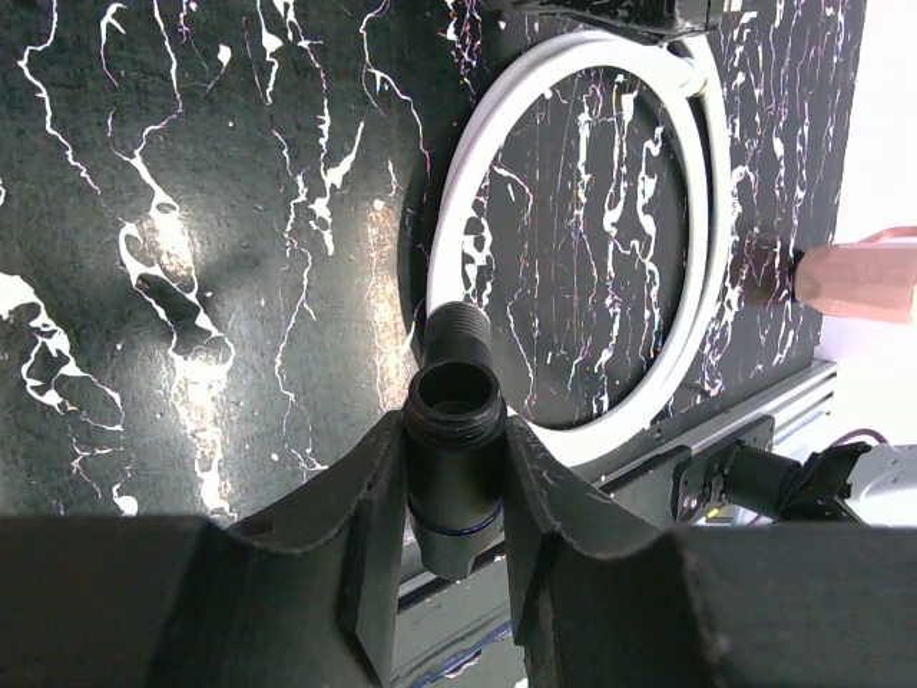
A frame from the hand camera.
- How wide is the black fitting @ 469,437 from the gripper's point of view? Round it.
- I'd say 2 cm.
- Before I go further, how long is the black fitting @ 469,437? Round it.
- Maybe 8 cm.
- Need depth of the black fitting @ 469,437 from the camera. Round it.
- Its depth is about 12 cm.
